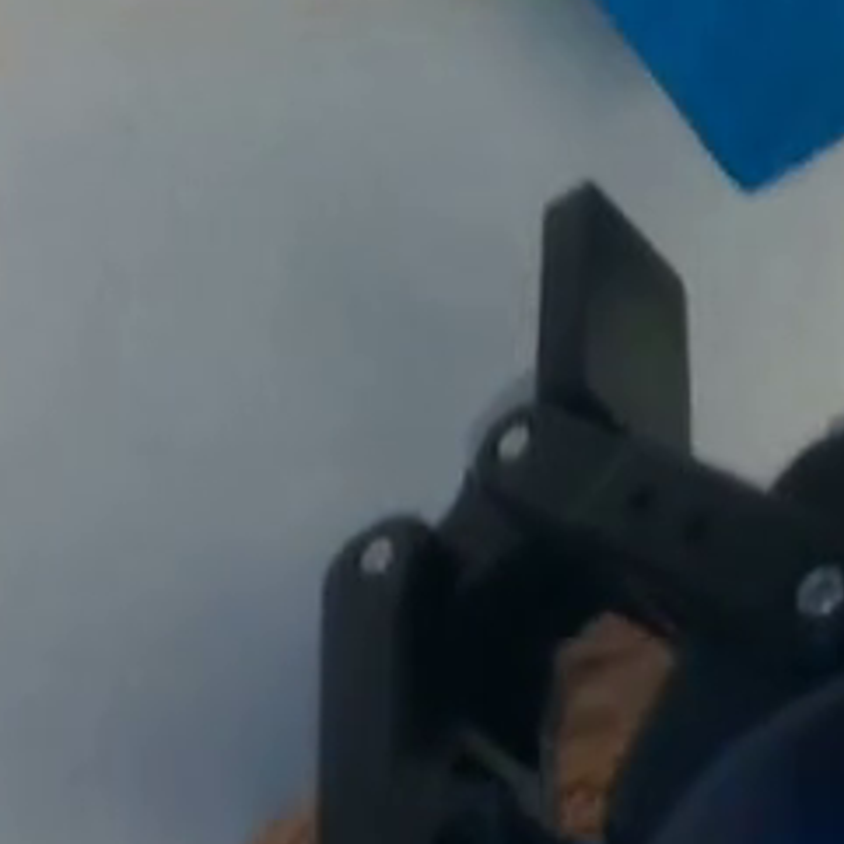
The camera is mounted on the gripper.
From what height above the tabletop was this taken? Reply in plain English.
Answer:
It's 31.9cm up.
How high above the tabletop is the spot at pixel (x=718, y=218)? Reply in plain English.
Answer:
Its height is 0.0cm.
